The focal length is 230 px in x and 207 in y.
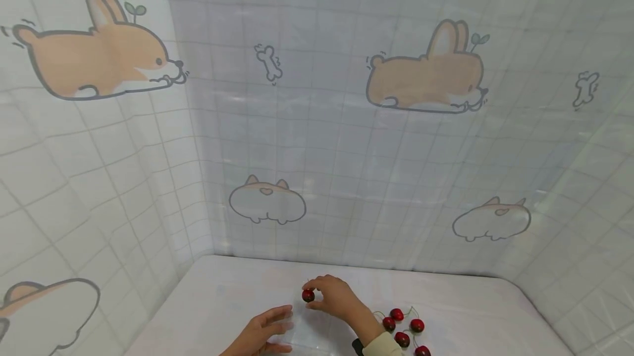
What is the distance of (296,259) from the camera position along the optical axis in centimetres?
73.9

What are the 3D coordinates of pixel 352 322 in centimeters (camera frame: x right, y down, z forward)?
(5.4, 32.5, 46.7)

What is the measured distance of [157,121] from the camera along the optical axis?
48.8 centimetres

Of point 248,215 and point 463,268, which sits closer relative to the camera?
point 248,215

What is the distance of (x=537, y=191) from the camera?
22.80 inches

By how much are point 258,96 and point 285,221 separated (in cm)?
36.8

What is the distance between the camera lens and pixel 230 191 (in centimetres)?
61.2

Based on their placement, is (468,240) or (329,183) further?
(468,240)

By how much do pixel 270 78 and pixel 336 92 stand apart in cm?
13.5

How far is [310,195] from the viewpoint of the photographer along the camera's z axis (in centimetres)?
60.3

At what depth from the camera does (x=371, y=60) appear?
43.2 cm

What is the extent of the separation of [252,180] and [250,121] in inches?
6.55

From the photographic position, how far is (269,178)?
1.893 ft

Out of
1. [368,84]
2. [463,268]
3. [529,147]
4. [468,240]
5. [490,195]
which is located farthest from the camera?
[463,268]

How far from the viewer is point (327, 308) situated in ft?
1.63

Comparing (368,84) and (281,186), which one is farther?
(281,186)

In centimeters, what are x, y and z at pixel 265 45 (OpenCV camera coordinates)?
(-11.4, -27.6, 43.3)

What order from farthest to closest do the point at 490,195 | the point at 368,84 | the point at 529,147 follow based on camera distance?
the point at 490,195, the point at 529,147, the point at 368,84

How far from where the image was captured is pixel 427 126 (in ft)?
1.59

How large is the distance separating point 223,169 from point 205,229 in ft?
0.83

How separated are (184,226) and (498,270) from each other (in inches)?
37.38

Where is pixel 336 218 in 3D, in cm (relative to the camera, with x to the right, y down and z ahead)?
(3.1, 12.4, 64.0)

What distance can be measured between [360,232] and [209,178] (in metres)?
0.45
